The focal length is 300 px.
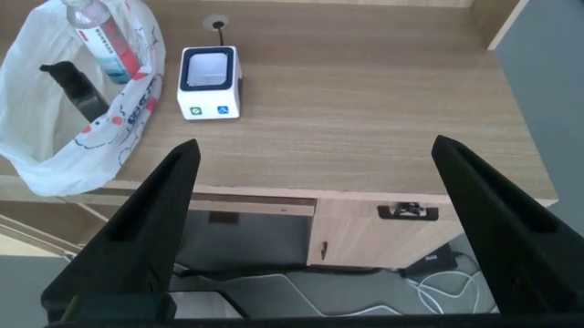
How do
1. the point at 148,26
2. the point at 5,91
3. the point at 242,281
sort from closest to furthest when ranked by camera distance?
1. the point at 5,91
2. the point at 148,26
3. the point at 242,281

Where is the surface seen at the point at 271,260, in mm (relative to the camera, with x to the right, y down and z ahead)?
(-73, 349, 1061)

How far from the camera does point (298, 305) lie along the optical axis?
0.988 metres

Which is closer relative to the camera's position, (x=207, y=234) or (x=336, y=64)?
(x=336, y=64)

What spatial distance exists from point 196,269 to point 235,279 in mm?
146

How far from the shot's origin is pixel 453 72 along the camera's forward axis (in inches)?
22.48

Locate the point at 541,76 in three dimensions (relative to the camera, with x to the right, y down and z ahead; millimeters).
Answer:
(1308, -448, 1549)

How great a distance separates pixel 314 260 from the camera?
2.988 ft

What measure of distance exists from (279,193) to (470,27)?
55.6 centimetres

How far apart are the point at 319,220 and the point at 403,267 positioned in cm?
49.9

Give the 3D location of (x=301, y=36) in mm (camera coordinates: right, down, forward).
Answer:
(20, -262, 620)

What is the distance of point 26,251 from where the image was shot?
3.519 ft

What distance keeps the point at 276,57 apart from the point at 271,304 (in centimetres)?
79.3

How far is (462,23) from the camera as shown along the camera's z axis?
645 millimetres

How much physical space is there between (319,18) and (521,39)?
65.90 inches

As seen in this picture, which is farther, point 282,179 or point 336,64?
point 336,64

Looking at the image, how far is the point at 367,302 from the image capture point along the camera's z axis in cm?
99.7

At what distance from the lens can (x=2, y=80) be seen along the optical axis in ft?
1.343

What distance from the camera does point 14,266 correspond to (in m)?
1.090

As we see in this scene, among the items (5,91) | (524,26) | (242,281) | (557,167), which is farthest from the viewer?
(524,26)

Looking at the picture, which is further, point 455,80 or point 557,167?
point 557,167

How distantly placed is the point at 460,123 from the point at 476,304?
2.698 feet

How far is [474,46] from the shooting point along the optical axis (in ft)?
1.993
